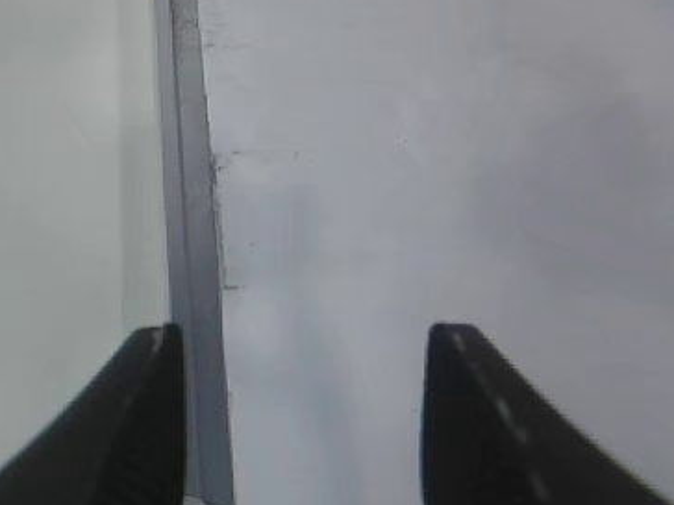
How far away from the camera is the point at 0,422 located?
0.294m

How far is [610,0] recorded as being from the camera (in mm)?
396

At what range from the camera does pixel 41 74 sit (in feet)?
1.133

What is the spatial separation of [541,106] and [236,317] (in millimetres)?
152

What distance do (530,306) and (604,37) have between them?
0.131m

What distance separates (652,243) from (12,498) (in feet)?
1.014

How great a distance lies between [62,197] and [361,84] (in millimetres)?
125

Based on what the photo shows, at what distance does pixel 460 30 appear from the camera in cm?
37.8

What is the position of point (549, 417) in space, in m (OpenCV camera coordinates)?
(0.021, 0.016, 0.096)

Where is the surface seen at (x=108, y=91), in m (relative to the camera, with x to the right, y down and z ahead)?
(-0.089, -0.062, 0.346)

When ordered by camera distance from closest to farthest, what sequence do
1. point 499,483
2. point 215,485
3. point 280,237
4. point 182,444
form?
point 499,483
point 182,444
point 215,485
point 280,237

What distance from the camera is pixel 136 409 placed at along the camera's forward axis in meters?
0.094

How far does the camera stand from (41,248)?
12.53 inches

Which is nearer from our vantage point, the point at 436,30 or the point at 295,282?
the point at 295,282

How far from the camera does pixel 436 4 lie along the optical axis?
0.382 meters

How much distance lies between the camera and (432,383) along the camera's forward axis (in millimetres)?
114

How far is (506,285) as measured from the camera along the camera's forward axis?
1.099 feet

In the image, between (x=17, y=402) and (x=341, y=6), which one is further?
(x=341, y=6)

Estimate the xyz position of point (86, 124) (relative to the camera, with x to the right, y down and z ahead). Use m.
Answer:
(-0.095, -0.048, 0.339)

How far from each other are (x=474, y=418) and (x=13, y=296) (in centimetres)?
24.8

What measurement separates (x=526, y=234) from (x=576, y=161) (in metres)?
0.040

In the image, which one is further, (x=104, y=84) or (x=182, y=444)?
(x=104, y=84)

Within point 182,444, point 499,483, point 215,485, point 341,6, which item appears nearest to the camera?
point 499,483
